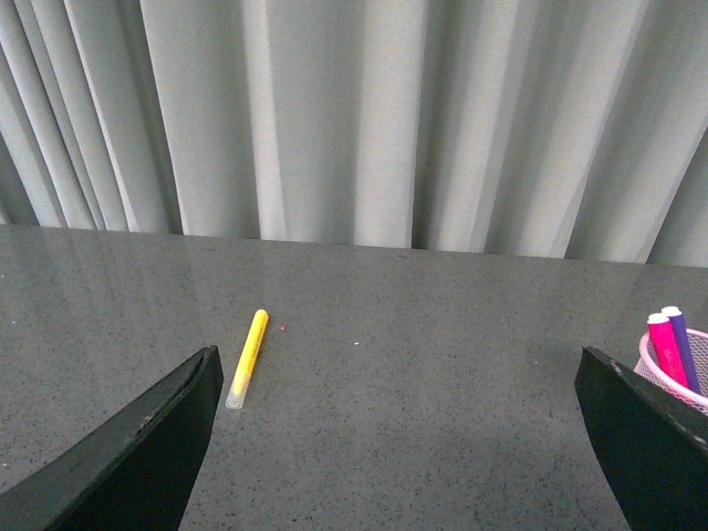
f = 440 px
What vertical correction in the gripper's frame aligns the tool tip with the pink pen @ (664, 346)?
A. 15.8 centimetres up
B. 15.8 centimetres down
B
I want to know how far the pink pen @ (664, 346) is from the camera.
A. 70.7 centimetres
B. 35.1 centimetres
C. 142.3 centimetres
B
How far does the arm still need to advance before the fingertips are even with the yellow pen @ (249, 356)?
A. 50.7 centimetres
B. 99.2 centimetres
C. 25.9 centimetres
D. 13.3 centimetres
C
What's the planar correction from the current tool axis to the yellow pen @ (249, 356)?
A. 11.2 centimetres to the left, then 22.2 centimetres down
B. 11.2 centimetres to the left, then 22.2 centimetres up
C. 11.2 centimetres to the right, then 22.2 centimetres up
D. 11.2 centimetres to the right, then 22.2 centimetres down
A
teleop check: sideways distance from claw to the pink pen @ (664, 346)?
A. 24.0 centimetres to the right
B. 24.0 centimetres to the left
A
